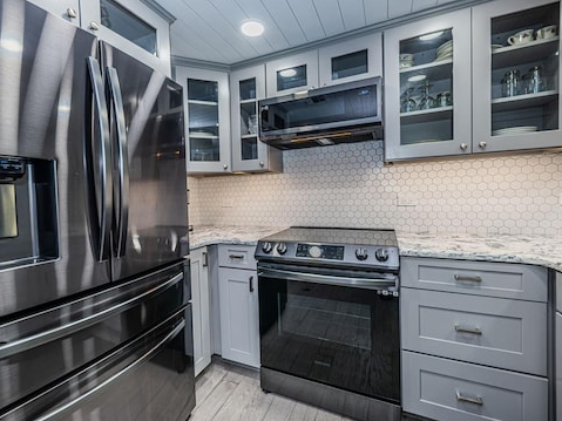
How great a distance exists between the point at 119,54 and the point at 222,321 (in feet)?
5.66

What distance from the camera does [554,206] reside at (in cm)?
185

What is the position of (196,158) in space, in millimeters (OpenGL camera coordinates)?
(-688, 419, -2281)

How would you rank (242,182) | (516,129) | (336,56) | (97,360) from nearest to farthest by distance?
(97,360), (516,129), (336,56), (242,182)

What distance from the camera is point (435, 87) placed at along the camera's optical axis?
6.15 ft

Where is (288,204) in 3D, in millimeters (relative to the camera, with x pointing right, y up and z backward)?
(53, 55, -2527)

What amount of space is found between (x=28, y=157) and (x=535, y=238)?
2.52 m

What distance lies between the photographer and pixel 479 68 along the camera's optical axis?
1684mm

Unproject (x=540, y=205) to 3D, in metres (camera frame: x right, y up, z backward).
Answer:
(1.62, 0.03, -1.87)

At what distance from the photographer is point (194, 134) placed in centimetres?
230

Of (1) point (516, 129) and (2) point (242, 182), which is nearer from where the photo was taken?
(1) point (516, 129)

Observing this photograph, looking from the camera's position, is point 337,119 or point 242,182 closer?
point 337,119

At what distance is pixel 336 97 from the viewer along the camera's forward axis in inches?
72.4

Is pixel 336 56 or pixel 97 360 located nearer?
pixel 97 360

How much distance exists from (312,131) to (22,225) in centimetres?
156

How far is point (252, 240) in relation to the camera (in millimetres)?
1914

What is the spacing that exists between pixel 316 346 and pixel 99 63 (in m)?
1.77

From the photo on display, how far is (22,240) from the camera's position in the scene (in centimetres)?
89

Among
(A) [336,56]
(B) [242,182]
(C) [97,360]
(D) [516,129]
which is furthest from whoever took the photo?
(B) [242,182]

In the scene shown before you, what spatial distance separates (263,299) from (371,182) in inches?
47.4

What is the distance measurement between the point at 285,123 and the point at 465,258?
1309mm

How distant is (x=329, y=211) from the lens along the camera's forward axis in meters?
2.39

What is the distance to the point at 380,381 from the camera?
160 centimetres
